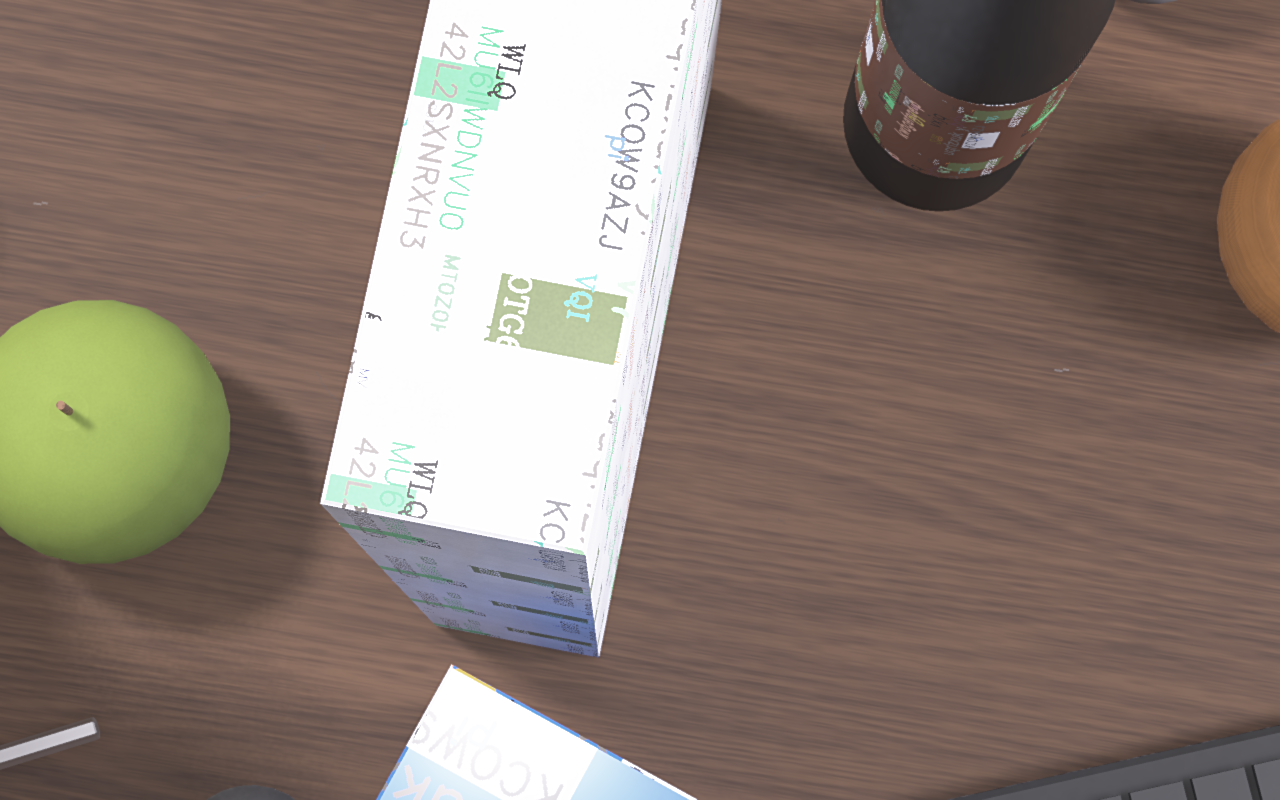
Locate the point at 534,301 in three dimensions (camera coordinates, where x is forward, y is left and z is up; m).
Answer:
(0.461, 0.020, 0.019)

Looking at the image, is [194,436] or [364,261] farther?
[364,261]

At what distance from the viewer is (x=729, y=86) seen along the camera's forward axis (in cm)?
77.0

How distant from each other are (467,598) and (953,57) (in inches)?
7.38

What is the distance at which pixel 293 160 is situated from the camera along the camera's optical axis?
76.5 cm

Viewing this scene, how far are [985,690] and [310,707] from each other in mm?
206

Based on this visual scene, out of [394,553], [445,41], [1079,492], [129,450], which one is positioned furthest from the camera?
[1079,492]

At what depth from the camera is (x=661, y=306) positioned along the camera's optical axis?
673 mm

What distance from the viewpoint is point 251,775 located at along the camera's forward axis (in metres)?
0.73

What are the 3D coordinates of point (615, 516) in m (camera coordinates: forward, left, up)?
(0.614, 0.006, -0.030)

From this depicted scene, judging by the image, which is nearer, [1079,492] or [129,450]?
[129,450]

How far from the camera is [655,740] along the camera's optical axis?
735 millimetres

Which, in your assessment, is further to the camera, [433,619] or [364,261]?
[364,261]

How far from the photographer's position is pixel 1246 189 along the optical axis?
2.343 feet

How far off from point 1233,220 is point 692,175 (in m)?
0.16

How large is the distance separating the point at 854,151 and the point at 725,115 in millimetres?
43

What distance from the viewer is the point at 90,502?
0.68 metres

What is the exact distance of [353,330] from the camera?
756 mm

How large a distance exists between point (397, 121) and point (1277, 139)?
27.1cm

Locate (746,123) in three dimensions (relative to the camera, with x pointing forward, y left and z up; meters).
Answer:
(0.768, -0.034, 0.088)

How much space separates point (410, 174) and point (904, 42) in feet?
0.71

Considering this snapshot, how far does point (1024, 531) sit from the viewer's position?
74.7 centimetres

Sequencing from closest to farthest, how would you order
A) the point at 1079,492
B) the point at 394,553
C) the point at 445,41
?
the point at 445,41
the point at 394,553
the point at 1079,492
